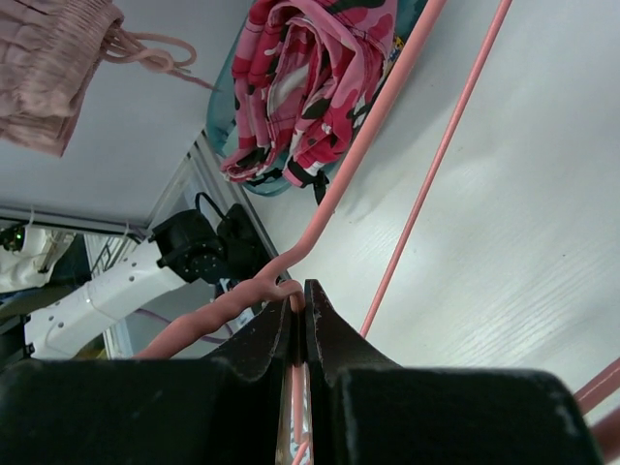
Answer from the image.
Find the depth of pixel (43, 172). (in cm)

Roughly 65.7 cm

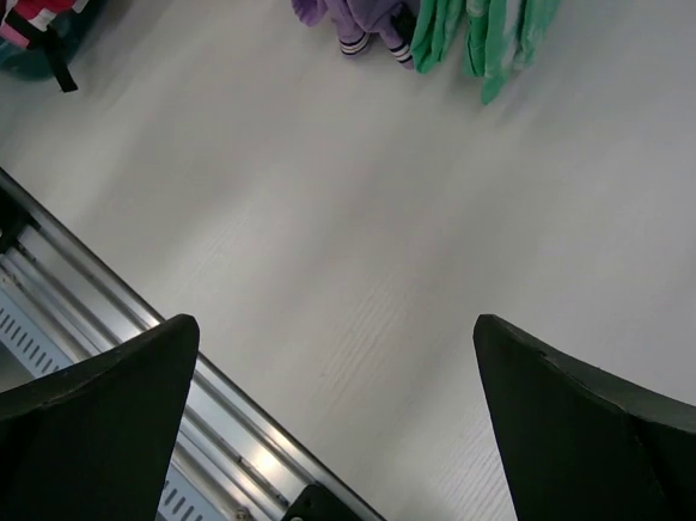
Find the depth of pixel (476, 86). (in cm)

Roughly 42.2 cm

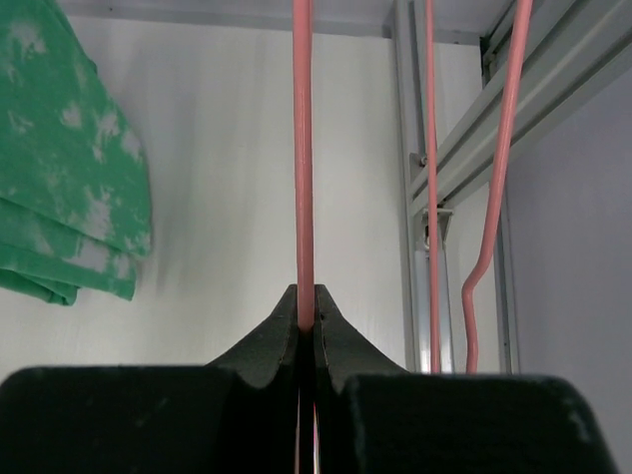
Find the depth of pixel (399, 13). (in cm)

Roughly 53.2 cm

